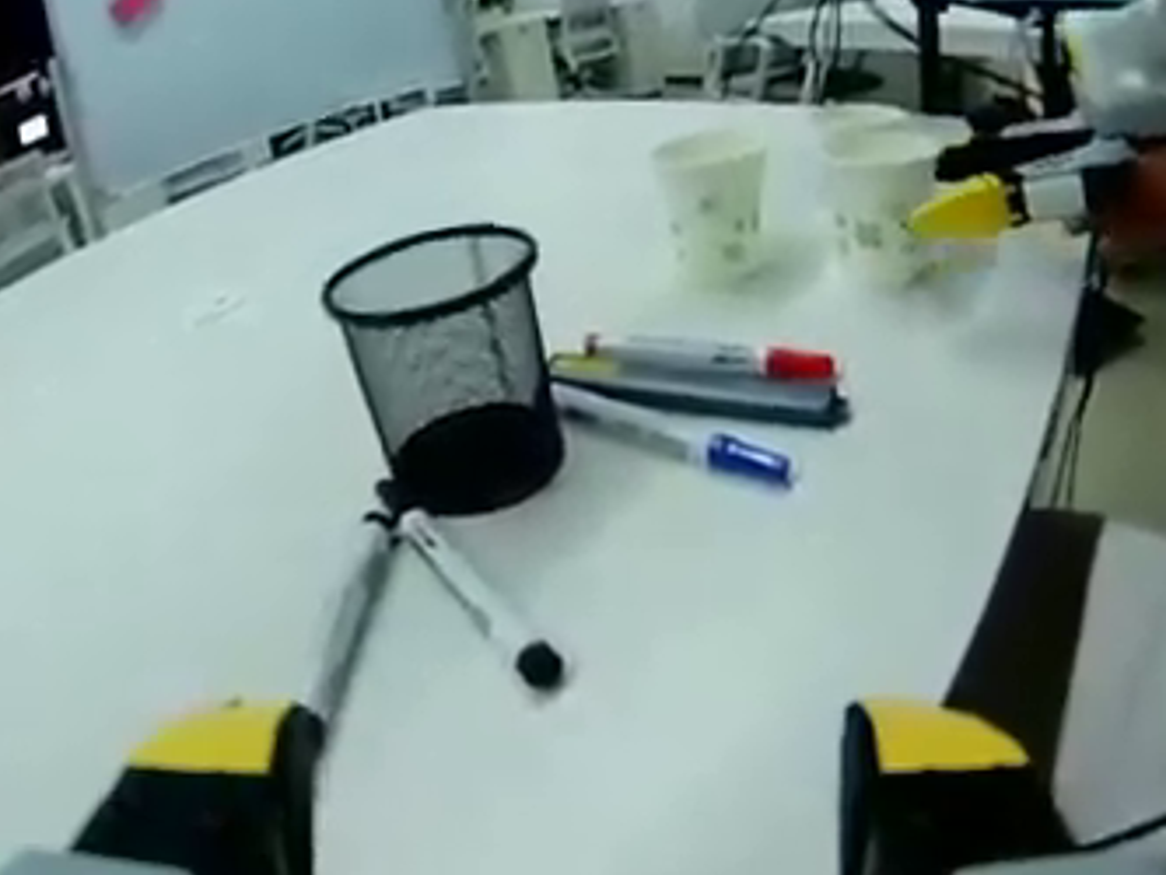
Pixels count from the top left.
Q1. Which would turn out longer in real life, the whiteboard @ (225, 1) or the paper cup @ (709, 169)?
A1. the whiteboard

Q2. Taking the red-capped marker @ (632, 351) as the reference, is the whiteboard @ (225, 1) closer or farther from the camera's point of view?
A2. farther

Q3. Seen from the camera, does the paper cup appear closer or farther than the whiteboard @ (225, 1)?
A3. closer

Q4. In terms of the image's left and right, which way does the blue-capped marker @ (639, 428) go to reach the whiteboard @ (225, 1)?
A4. left

Q5. The blue-capped marker @ (639, 428) is the target. Does the whiteboard @ (225, 1) need to go farther from the camera or closer to it to reach it? Answer with one word.
A5. closer

Q6. In this image, would the whiteboard @ (225, 1) be right or left of the red-capped marker @ (632, 351)?
A6. left

Q7. Determine whether the paper cup is down or up from the red-capped marker @ (632, 351) in the image.
A7. up

Q8. Picture-wise, does getting the whiteboard @ (225, 1) to the red-capped marker @ (632, 351) require moving it down or up?
A8. down

